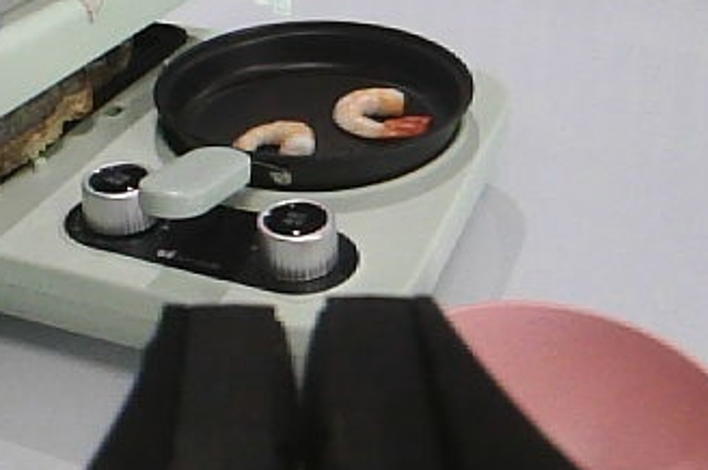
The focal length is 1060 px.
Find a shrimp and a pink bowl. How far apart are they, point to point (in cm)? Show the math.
Shrimp: pixel (292, 136), depth ≈ 51.6 cm
Pink bowl: pixel (629, 406), depth ≈ 39.7 cm
Difference across the image ≈ 15.5 cm
Depth difference = 51.6 − 39.7 = 11.9 cm
Total distance = √(difference across the image² + depth difference²) = √(15.5² + 11.9²) = 19.5 cm
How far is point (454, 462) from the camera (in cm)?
8.4
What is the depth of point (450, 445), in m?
0.086
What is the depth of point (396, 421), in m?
0.092
